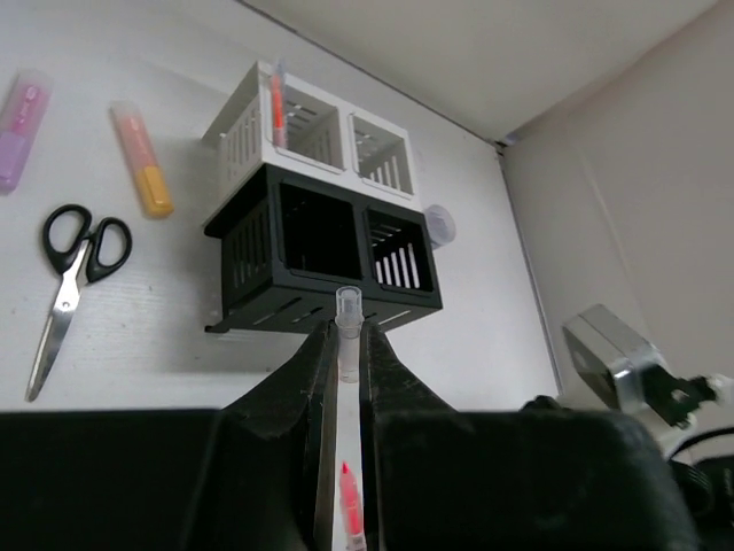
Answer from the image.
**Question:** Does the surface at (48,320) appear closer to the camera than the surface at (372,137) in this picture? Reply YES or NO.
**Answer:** YES

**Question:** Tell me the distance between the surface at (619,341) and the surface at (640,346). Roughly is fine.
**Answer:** about 9 mm

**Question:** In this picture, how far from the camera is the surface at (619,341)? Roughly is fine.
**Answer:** about 200 mm

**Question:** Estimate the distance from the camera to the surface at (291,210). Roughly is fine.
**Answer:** about 422 mm

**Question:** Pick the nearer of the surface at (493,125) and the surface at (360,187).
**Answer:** the surface at (360,187)

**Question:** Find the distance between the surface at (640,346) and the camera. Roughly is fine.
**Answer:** about 194 mm

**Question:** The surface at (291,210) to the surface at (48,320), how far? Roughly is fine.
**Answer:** about 213 mm

